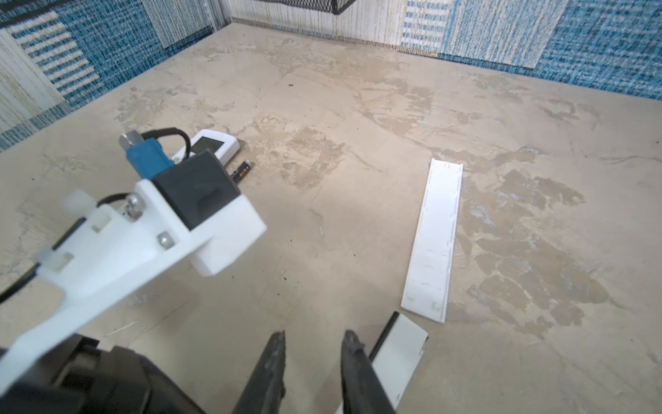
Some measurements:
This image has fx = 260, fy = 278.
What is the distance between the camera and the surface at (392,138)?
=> 30.7cm.
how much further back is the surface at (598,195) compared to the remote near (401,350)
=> 8.4cm.
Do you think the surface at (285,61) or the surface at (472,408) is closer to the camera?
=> The surface at (472,408).
